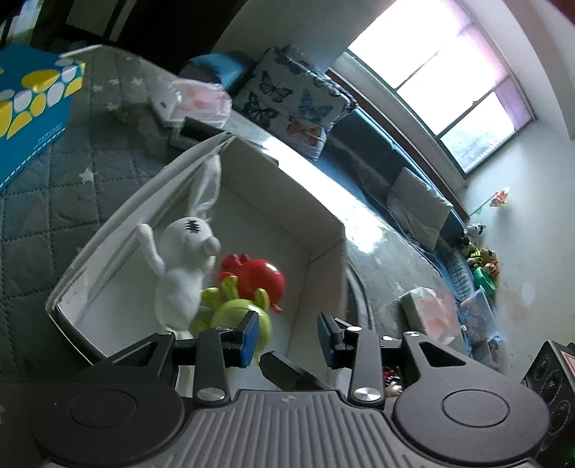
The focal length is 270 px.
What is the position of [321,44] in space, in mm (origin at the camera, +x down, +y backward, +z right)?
(-1411, -1391, 217)

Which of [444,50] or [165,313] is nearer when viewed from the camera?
[165,313]

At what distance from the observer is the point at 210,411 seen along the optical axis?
0.055m

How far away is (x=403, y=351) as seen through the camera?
3.35 inches

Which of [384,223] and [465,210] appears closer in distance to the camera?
[384,223]

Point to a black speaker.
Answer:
(553, 374)

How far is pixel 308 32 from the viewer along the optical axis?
1335 millimetres

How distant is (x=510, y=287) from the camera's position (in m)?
1.662

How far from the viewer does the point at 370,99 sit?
6.800 ft

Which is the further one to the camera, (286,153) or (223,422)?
(286,153)

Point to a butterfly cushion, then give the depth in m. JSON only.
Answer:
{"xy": [291, 101], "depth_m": 1.361}

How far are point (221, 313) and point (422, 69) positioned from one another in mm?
2879

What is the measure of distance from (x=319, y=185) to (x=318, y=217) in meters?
0.222

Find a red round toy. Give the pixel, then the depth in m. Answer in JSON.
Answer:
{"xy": [262, 281], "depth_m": 0.237}

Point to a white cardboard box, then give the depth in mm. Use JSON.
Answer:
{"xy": [313, 212], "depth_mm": 344}

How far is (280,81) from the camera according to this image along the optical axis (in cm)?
130.8

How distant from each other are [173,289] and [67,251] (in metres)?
0.111

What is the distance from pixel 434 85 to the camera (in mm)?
2020

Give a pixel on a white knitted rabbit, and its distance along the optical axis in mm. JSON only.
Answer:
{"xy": [183, 259], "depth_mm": 197}

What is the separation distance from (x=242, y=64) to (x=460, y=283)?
2.252 meters

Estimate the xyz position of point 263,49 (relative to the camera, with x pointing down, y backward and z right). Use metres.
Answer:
(-1.372, -1.418, -0.173)

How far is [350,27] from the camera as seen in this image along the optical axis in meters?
1.292

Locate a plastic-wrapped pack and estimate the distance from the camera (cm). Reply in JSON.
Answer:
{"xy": [194, 101], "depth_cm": 32.8}
